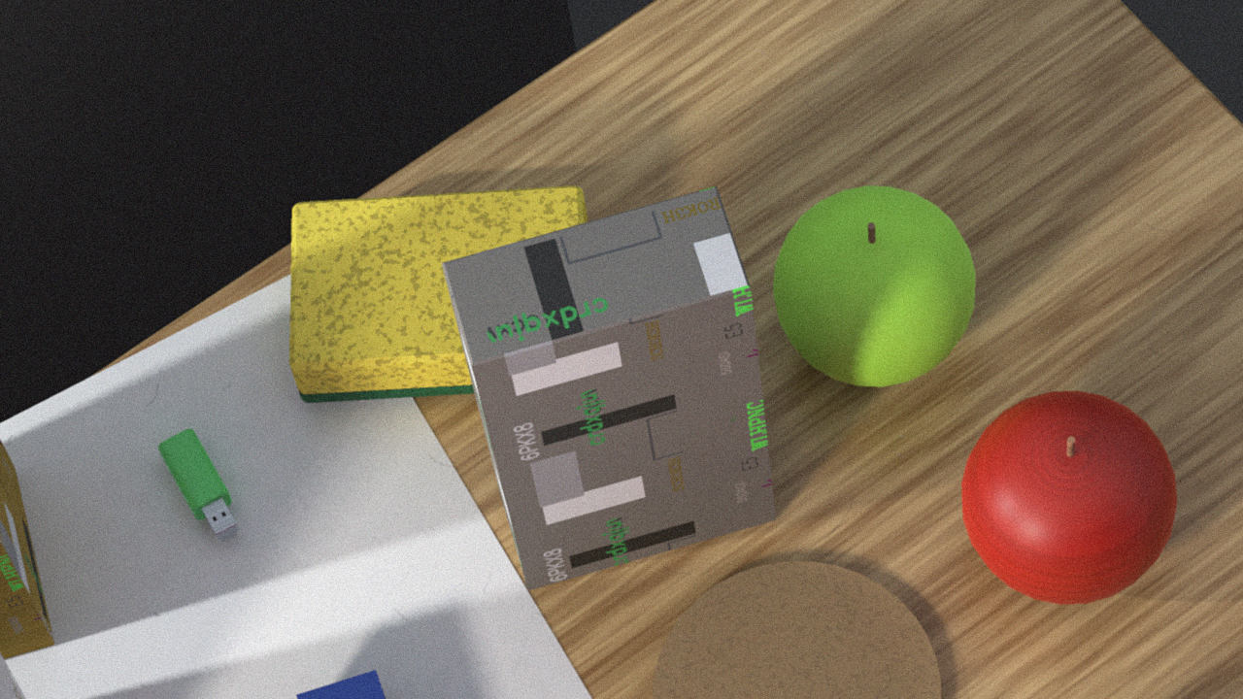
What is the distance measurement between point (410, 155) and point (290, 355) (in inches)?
30.36

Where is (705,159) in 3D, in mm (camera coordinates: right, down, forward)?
(30, -69, 1393)

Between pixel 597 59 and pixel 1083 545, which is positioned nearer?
pixel 1083 545

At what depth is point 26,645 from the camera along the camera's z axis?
4.320ft

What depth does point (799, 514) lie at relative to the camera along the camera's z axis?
132.4 centimetres

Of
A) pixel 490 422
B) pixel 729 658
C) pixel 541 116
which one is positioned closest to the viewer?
pixel 490 422

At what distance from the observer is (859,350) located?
4.267 ft

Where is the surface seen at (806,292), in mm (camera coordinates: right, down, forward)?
(63, -19, 1302)

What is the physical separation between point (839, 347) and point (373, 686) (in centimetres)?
19.4

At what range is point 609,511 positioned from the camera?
1.282m

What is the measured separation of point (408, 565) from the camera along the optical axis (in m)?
1.326

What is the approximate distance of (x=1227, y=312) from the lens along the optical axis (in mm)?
1346

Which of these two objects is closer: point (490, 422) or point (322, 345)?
point (490, 422)

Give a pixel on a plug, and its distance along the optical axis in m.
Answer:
(199,482), 1.335 m

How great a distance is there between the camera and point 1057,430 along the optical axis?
1.259 meters

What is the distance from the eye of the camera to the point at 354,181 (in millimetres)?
2085

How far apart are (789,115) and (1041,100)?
0.091 m

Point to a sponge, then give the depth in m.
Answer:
(396, 285), 1.346 m

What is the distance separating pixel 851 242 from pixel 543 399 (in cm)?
15.0
